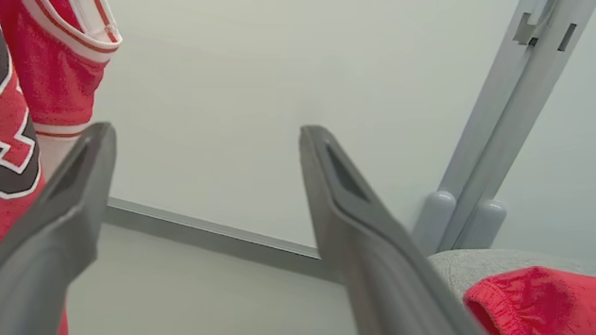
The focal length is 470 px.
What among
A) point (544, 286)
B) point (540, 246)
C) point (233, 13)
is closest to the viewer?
point (544, 286)

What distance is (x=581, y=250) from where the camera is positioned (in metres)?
0.75

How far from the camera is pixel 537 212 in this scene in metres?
0.72

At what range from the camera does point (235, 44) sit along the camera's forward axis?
1.968 ft

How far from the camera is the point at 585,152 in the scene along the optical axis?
0.68m

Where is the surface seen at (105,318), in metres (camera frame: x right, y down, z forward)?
(-0.264, 0.211, 0.631)

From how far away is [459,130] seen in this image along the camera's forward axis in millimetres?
667

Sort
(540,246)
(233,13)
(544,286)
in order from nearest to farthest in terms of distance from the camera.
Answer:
(544,286)
(233,13)
(540,246)

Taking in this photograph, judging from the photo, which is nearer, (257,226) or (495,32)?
(495,32)

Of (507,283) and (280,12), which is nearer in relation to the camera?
(507,283)

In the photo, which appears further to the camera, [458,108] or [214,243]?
[214,243]

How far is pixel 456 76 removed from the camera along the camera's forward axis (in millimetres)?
630

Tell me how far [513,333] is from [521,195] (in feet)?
1.39

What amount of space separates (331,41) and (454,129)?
7.96 inches

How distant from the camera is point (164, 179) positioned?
70.7 centimetres

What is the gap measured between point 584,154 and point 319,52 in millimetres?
361

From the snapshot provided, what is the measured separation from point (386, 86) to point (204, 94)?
24.1 centimetres

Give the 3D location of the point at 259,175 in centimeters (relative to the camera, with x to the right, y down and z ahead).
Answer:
(-5.8, 1.3, 70.1)

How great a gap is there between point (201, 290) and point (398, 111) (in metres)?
0.38

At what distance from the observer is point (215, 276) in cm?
74.2

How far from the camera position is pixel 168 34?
1.933 ft

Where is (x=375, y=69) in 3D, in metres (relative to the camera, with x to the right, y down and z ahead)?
(0.098, -0.127, 0.622)

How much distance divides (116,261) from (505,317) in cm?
55.9
